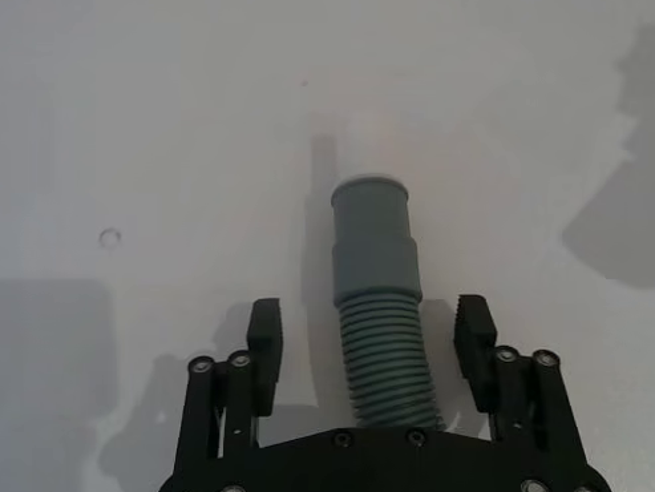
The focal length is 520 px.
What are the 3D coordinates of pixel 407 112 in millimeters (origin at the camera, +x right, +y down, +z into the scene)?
(32, -54, 211)

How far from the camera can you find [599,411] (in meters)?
0.16

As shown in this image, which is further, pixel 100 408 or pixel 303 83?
pixel 303 83

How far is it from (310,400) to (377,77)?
13.4 centimetres

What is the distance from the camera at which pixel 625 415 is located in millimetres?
156

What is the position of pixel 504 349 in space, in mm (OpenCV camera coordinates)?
(51, 30, 149)

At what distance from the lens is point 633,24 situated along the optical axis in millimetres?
215

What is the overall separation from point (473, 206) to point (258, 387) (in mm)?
101

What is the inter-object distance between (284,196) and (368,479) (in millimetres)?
121

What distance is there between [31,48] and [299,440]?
21.9 cm

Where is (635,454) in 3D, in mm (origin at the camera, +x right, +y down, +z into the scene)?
(94, 63, 152)

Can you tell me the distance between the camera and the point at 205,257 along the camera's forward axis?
19.5 centimetres

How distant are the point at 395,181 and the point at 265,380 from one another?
0.08 metres

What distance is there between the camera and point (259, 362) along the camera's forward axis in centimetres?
15.2

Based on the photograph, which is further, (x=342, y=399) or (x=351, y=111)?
(x=351, y=111)

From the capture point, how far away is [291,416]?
17.1 centimetres

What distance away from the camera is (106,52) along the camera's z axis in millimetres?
236

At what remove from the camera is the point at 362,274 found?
0.523 ft

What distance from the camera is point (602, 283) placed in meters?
0.17

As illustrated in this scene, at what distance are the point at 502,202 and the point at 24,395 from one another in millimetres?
179

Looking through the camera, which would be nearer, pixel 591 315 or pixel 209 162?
pixel 591 315
